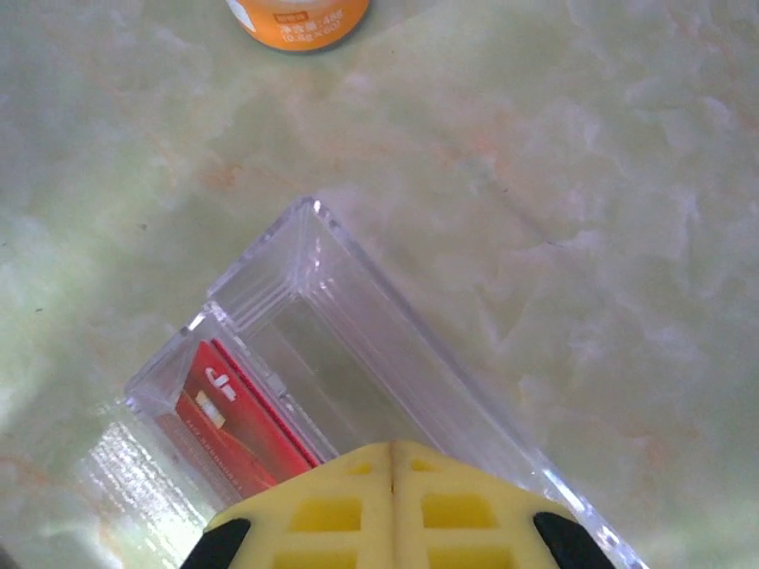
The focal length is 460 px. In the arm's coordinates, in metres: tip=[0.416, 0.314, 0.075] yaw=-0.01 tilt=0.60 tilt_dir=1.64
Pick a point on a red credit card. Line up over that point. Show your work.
Red credit card: pixel (231, 415)
Going straight down, the gripper lands at: (401, 426)
Error right in the image ≈ -0.041 m
Error up in the image ≈ 0.008 m
Image right, in the arm's axes = (cos(yaw), sin(yaw)) = (cos(-0.01), sin(-0.01)) = (1.000, -0.010)
Image up, in the arm's axes = (-sin(yaw), cos(yaw)) = (0.010, 1.000)
Move = error right × image right + error up × image up = -0.041 × (1.000, -0.010) + 0.008 × (0.010, 1.000) = (-0.041, 0.008) m
Target = tip + move = (0.416, 0.314) + (-0.041, 0.008) = (0.375, 0.322) m
Distance to move = √((-0.041)² + 0.008²) = 0.042 m
Lined up to begin with (within 0.02 m)? 0.042 ≥ 0.02, so no
